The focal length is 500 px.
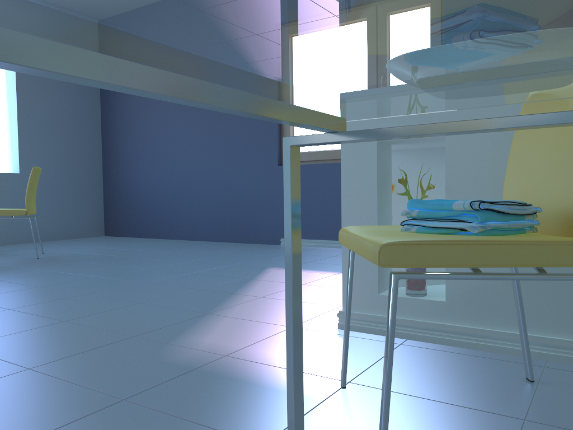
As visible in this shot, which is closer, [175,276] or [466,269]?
[466,269]

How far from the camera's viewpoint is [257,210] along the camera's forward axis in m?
4.59

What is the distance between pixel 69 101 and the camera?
5.44m

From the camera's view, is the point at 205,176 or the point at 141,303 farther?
the point at 205,176

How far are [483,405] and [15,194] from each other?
5.04 m

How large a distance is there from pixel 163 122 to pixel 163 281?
2938 mm

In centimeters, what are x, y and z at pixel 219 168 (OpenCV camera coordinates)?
(-66, -45, 483)

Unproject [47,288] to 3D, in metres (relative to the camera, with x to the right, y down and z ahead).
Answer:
(-1.22, 0.37, 2.53)

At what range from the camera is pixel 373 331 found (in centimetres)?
160

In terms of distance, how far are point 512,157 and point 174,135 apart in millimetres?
4393

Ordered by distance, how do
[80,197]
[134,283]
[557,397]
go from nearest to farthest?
[557,397] → [134,283] → [80,197]

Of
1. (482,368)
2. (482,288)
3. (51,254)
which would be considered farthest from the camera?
(51,254)

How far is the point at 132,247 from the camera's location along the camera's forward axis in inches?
176

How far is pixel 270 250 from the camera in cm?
406

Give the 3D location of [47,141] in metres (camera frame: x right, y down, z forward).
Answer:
(-2.52, -0.77, 5.24)

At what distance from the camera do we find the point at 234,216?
4.74 metres

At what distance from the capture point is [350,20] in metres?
0.35

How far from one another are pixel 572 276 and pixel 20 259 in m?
3.83

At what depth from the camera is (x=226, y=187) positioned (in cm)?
478

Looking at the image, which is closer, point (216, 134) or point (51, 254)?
point (51, 254)

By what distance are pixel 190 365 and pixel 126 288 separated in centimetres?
126

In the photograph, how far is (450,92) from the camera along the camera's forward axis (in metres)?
0.61

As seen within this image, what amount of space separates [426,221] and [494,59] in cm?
54
